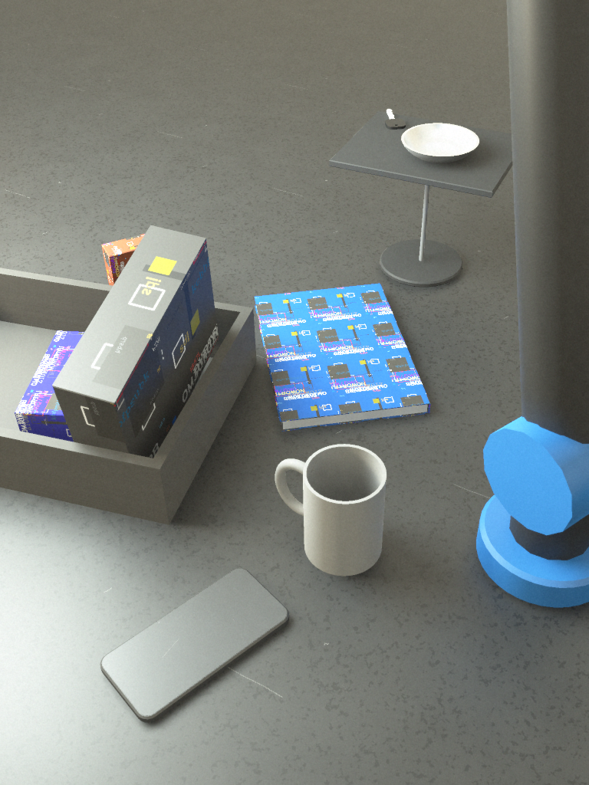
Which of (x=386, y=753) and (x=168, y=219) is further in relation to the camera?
(x=168, y=219)

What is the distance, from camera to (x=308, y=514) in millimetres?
770

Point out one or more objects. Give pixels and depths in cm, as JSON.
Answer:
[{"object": "book", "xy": [337, 358], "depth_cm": 101.2}, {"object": "bowl", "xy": [439, 142], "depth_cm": 107.9}]

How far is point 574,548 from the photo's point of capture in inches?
29.63

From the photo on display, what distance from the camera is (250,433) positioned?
0.941m

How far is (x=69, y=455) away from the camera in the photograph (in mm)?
823

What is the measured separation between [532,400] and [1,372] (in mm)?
621

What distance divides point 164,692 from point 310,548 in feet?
0.587

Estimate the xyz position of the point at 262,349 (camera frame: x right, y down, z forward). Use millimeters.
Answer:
(-38, -51, 1052)

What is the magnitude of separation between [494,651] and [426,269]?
56.7 cm

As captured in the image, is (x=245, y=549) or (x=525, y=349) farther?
(x=245, y=549)

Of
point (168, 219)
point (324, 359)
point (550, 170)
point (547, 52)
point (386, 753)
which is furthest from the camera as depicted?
point (168, 219)

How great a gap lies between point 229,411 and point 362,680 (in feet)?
1.154

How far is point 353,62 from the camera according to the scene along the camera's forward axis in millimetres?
1749

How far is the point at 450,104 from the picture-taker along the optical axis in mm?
1584

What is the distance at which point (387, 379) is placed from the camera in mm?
981

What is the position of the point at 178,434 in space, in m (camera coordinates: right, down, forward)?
(-0.108, 0.039, 0.832)

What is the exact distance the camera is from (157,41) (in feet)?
6.109
